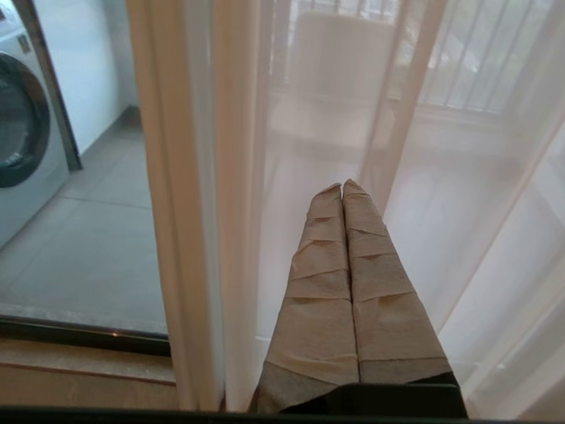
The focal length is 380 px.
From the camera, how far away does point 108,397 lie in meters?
1.010

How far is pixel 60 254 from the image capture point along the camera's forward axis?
4.394 ft

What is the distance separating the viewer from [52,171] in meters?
1.489

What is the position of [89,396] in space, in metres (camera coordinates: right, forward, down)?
(-0.499, 1.015, 0.480)

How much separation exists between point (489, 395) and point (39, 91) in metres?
1.591

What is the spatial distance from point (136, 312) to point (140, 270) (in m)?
0.160

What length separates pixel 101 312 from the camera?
119.1 cm

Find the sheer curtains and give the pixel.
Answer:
(461, 176)

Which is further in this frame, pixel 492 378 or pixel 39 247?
pixel 39 247

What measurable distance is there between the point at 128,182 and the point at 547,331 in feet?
4.938

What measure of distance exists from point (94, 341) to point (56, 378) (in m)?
0.120

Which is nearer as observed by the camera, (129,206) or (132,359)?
(132,359)

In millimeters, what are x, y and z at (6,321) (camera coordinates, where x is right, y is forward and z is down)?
(-755, 1088, 301)

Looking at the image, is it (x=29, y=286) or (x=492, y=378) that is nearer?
(x=492, y=378)

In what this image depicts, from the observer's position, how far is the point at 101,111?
1.741 m

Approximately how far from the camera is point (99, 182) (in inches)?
62.73

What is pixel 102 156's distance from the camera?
1.713m

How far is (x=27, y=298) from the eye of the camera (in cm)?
122.4
